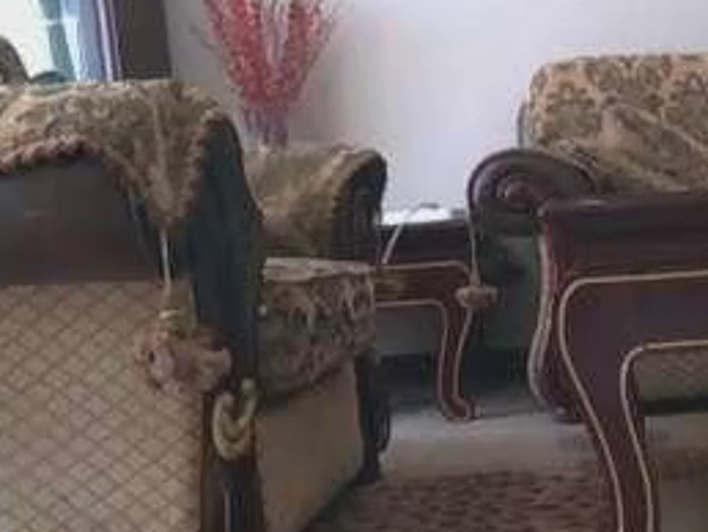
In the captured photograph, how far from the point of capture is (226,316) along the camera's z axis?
135.1 centimetres

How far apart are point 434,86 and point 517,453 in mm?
1588

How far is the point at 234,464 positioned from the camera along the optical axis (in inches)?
52.59

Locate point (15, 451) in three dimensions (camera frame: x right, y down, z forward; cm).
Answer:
(-38.5, 21.7, 132.4)

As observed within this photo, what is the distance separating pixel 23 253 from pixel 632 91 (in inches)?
87.56

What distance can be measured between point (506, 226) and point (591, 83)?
76.4 cm

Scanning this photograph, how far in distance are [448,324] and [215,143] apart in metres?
1.519

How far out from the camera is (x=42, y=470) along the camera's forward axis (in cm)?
131.8

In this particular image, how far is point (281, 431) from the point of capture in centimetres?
156.5

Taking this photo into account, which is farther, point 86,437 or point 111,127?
point 86,437

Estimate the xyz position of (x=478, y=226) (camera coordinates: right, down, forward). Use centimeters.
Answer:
(30.1, -9.4, 259.2)

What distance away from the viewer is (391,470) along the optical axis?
7.282ft

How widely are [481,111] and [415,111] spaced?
210 millimetres

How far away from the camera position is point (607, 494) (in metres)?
1.402

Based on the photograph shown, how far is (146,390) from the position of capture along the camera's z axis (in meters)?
1.300

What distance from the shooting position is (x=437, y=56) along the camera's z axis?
349.7cm

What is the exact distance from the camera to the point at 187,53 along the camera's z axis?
3.662 m

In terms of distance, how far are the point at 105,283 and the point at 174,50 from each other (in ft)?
8.314

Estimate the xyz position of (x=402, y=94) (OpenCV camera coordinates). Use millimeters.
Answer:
(163, -540, 3526)
